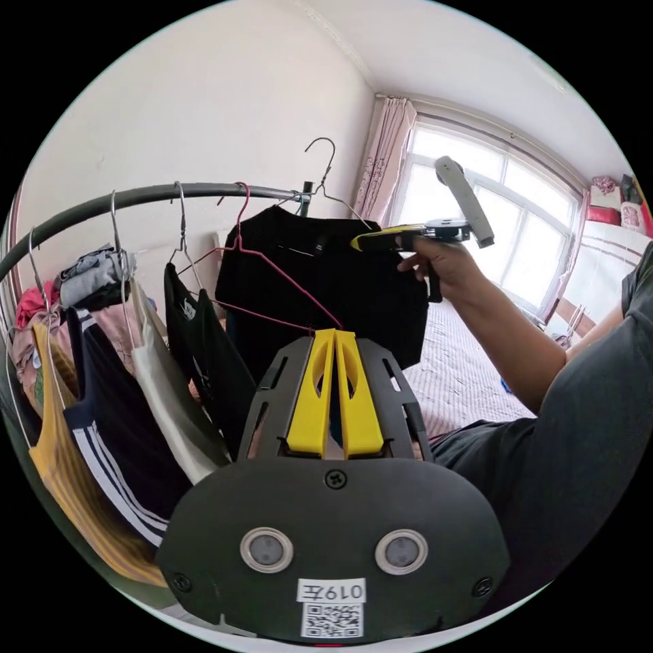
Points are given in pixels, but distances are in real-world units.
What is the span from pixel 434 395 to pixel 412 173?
12.025 ft

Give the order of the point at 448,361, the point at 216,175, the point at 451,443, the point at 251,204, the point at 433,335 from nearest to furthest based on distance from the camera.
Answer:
1. the point at 451,443
2. the point at 216,175
3. the point at 251,204
4. the point at 448,361
5. the point at 433,335

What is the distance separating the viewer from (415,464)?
0.048m

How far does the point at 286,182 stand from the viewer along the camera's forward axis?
151.1cm

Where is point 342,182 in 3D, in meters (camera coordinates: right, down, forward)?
(0.193, -2.180, 2.304)

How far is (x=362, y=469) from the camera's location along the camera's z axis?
0.159 ft

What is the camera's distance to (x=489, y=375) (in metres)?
1.502

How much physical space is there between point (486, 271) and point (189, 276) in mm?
4181

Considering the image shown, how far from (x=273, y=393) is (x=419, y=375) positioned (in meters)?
1.550

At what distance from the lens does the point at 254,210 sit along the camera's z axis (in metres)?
1.359

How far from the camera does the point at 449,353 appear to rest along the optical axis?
1.702 m

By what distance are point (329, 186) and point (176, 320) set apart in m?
2.599

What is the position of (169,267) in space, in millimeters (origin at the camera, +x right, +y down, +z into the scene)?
(-393, -159, 360)

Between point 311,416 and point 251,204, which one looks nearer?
point 311,416

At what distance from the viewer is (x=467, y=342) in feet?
6.305

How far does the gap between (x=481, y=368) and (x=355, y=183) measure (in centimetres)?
317.0

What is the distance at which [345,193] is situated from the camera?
2.496m

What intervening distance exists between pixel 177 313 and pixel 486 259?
4015mm

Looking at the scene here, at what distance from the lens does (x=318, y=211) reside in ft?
7.164

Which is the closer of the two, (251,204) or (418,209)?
(251,204)

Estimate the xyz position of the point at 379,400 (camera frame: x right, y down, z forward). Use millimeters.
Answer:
(21, 29, 77)

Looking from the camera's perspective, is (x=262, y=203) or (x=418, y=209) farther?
(x=418, y=209)

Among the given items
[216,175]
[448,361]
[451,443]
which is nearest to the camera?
[451,443]
